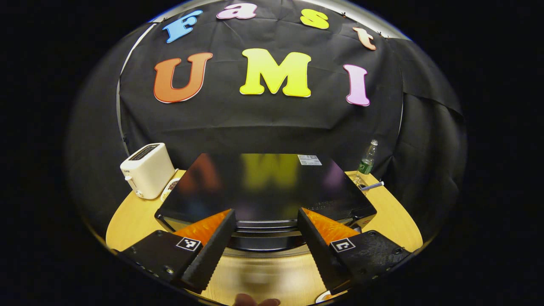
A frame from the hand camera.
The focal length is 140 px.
**Compute the depth of the plastic bottle at x=366, y=161 in camera coordinates. Answer in a sentence.**
In camera coordinates, the plastic bottle at x=366, y=161 has a depth of 42.0 cm.

**Of point x=192, y=105 and the black electric oven at x=263, y=187, which one is farther from the camera? Answer in a sentence.**
Of the black electric oven at x=263, y=187 and point x=192, y=105, the one farther from the camera is point x=192, y=105.

**Which one's further back, point x=284, y=197 or point x=365, y=123? Answer in a sentence.**
Given point x=284, y=197 and point x=365, y=123, the farther one from the lens is point x=365, y=123.

**What is the distance between point x=313, y=90 and the plastic bottle at x=366, y=161, measured point to point? Tell me briefly.**
Straight-line distance, point x=313, y=90 to the plastic bottle at x=366, y=161: 42.5 cm.

**From point x=275, y=119, how far is the black electric oven at x=263, y=187? Answer in a sentence.**
The distance of point x=275, y=119 from the black electric oven at x=263, y=187 is about 44.8 cm.

**From this vantage point, how far off is point x=313, y=90? Tell me briefly.**
Looking through the camera, point x=313, y=90 is about 54.4 cm away.

**Distance from point x=247, y=228 to point x=284, y=197? Answer in a sentence.**
The direct distance between point x=284, y=197 and point x=247, y=228 works out to 6.8 cm.

